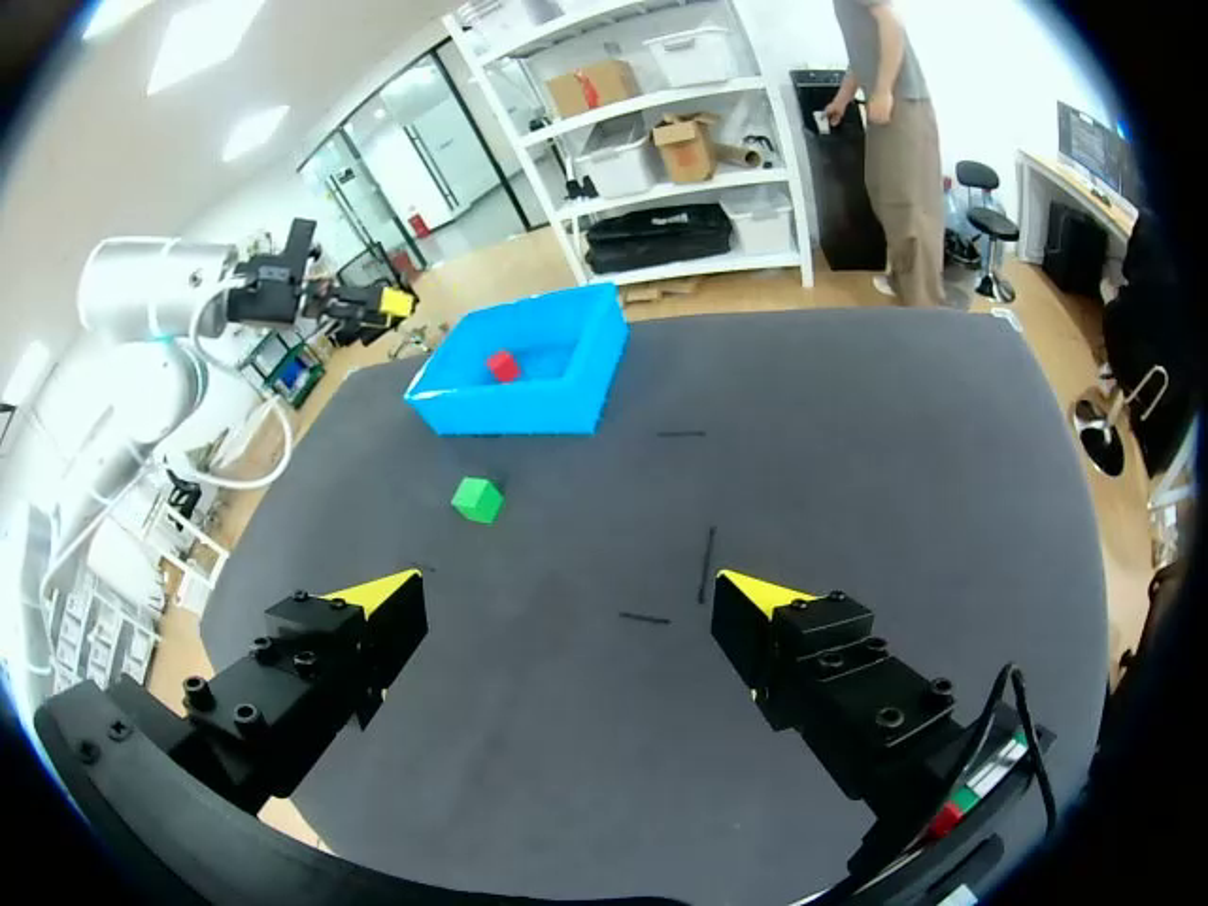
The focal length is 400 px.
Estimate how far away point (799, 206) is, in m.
1.26
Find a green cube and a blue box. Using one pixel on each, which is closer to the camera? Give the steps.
Green cube: at (478, 495), depth ≈ 35.0 cm
Blue box: at (495, 414), depth ≈ 40.1 cm
Comparison: 35.0 < 40.1
Closer to the camera: green cube
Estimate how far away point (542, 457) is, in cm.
39.3
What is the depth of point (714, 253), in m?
1.62
